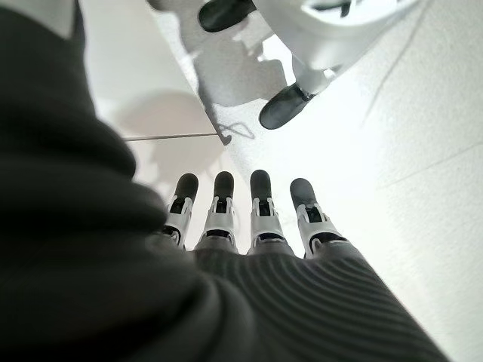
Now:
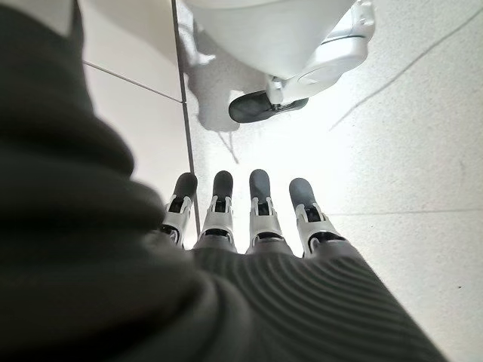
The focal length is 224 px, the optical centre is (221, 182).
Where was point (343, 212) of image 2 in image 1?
[421, 167]
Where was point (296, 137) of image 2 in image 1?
[337, 115]
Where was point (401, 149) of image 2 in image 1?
[452, 79]
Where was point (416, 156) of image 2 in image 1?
[470, 80]
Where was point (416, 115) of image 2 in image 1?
[450, 41]
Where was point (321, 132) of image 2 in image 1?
[360, 99]
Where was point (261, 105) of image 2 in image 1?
[292, 102]
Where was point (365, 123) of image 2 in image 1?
[403, 70]
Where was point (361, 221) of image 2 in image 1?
[445, 168]
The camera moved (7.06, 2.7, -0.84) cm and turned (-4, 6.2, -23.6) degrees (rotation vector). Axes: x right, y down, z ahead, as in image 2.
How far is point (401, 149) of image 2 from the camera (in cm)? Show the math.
Same point in image 1: (452, 79)
Lens distortion: too large to triangulate
Depth by eye ≈ 46.9 cm
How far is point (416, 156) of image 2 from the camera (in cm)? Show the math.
Same point in image 1: (470, 80)
Lens distortion: too large to triangulate
Depth by eye ≈ 46.4 cm
